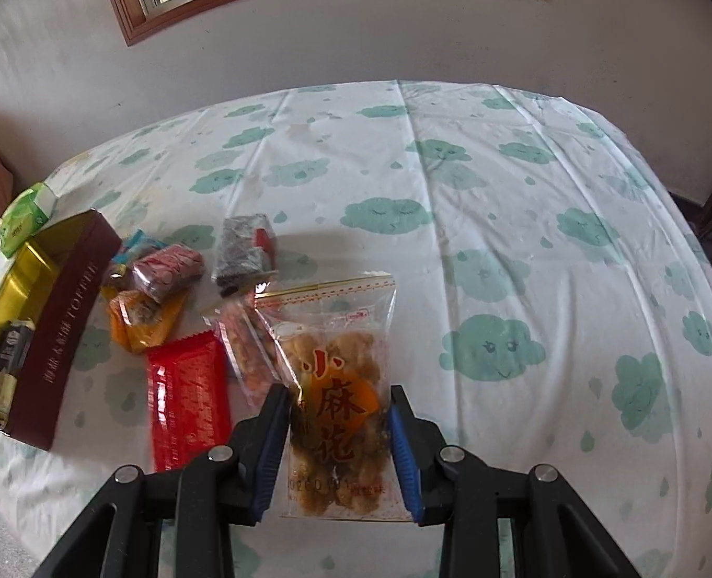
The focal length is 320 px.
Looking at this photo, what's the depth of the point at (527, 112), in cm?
37.4

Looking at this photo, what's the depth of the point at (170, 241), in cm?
26.5

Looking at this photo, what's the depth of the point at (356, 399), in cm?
10.7

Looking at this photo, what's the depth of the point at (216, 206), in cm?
28.7

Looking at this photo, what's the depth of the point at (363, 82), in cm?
46.1

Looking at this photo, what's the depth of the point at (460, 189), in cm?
26.7

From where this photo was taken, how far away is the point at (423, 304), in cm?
20.2

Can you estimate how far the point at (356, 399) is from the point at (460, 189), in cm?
22.5

